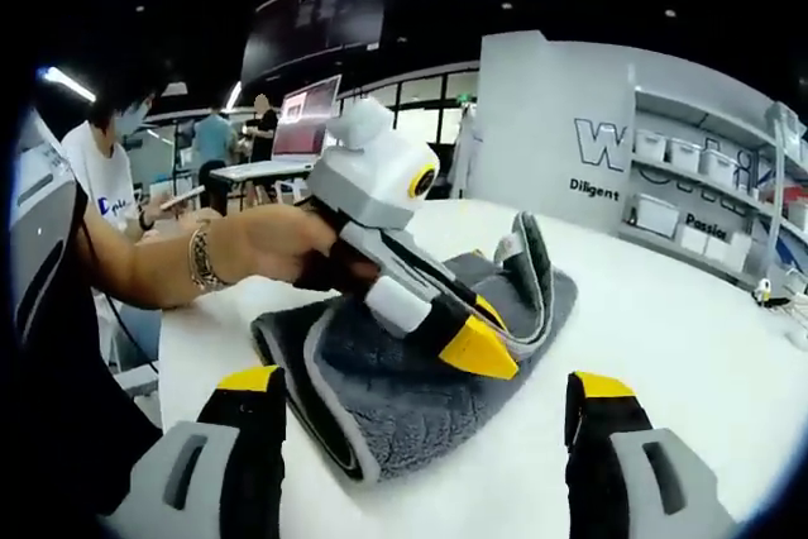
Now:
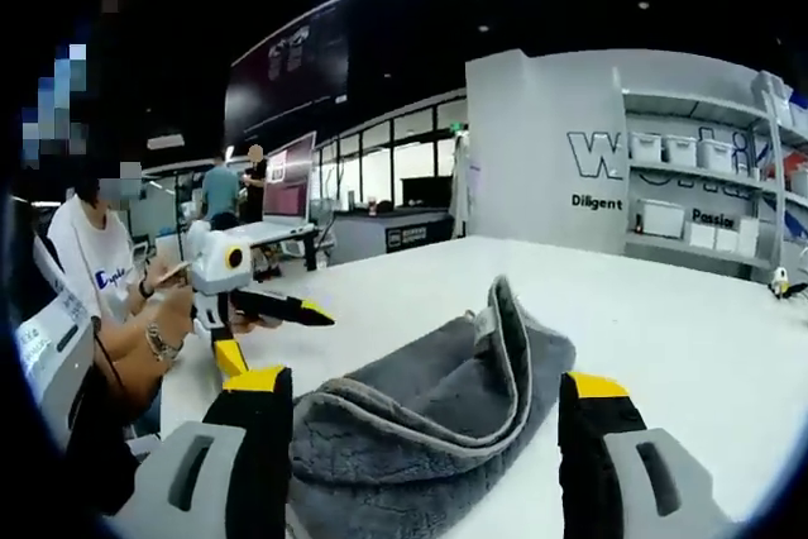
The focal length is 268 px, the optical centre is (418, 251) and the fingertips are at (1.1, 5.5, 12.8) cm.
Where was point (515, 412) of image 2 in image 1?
[542, 323]
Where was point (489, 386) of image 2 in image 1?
[515, 298]
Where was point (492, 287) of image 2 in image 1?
[518, 216]
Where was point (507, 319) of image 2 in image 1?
[531, 245]
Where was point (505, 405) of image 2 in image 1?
[531, 316]
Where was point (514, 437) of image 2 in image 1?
[539, 344]
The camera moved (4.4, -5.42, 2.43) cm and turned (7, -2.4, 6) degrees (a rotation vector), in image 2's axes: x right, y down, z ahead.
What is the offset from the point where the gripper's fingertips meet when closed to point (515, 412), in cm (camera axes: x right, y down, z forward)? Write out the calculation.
Match in image 1: (542, 323)
Lens distortion: too large to triangulate
Estimated depth ≈ 16.4 cm
Right of the camera ≈ 7.2 cm
Down from the camera ≈ 12.1 cm
From the fingertips = (right, down, depth) - fingertips = (7.2, 12.1, 16.4) - (1.1, 5.5, 12.8) = (6.1, 6.6, 3.6) cm
Between the fingers? no
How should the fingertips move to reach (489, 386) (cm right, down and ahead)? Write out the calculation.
Match in image 1: (515, 298)
Lens distortion: too large to triangulate
Estimated depth ≈ 20.4 cm
Right of the camera ≈ 6.1 cm
Down from the camera ≈ 11.7 cm
From the fingertips = (right, down, depth) - fingertips = (6.1, 11.7, 20.4) - (1.1, 5.5, 12.8) = (5.0, 6.2, 7.6) cm
Between the fingers? no
